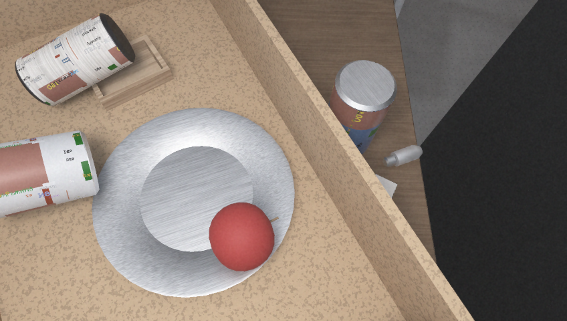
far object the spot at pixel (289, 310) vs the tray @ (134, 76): the tray @ (134, 76)
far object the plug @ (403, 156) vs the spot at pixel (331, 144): the plug @ (403, 156)
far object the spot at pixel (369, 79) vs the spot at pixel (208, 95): the spot at pixel (208, 95)
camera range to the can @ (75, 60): 441 mm
